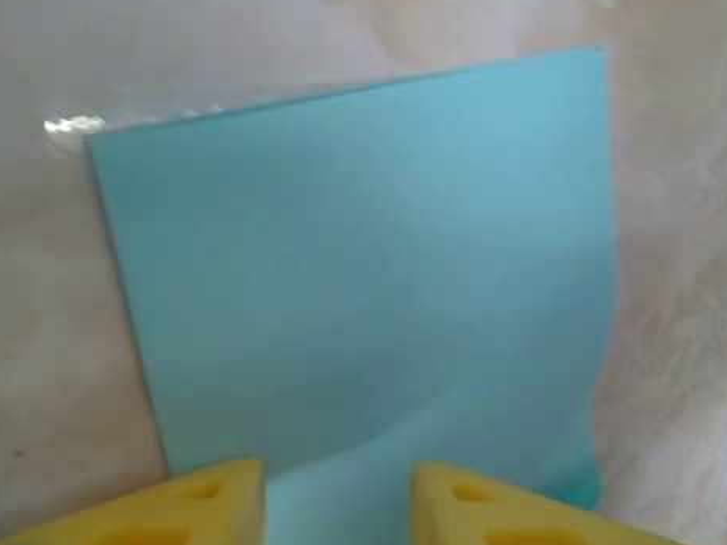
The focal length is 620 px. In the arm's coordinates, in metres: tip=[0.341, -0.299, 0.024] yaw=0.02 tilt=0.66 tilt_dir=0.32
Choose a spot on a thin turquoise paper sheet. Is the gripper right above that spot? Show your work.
Thin turquoise paper sheet: at (369, 274)
Where the gripper would land: (312, 467)
Offset right in the picture ~ 0.011 m
Offset up in the picture ~ 0.031 m
Picture right, in the arm's axes = (cos(yaw), sin(yaw)) = (cos(0.02), sin(0.02)) = (1.000, 0.020)
Picture up, in the arm's axes = (-sin(yaw), cos(yaw)) = (-0.020, 1.000)
Move = offset right * picture right + offset up * picture up = 0.011 * (1.000, 0.020) + 0.031 * (-0.020, 1.000) = (0.010, 0.031) m
Goal = tip + move = (0.341, -0.299) + (0.010, 0.031) = (0.351, -0.268) m
Distance to move = sqrt(0.010**2 + 0.031**2) = 0.033 m
Lined up (within 0.02 m)? 0.033 >= 0.02, so no
